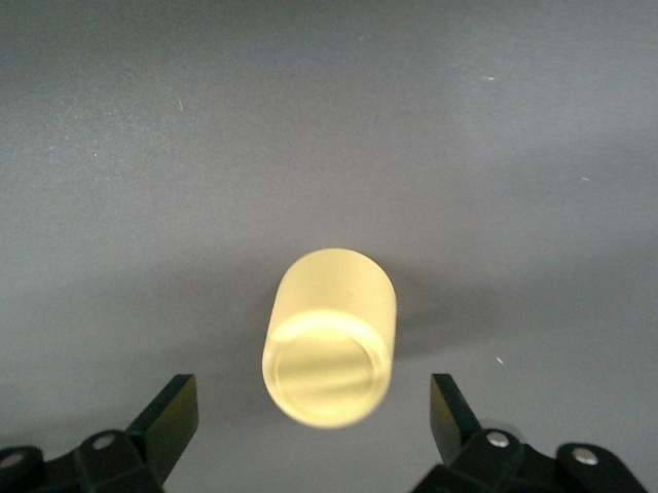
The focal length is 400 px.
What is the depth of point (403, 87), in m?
0.224
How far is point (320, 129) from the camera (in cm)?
23.0
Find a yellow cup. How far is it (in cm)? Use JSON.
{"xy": [327, 354], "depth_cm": 17.0}
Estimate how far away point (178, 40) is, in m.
0.223
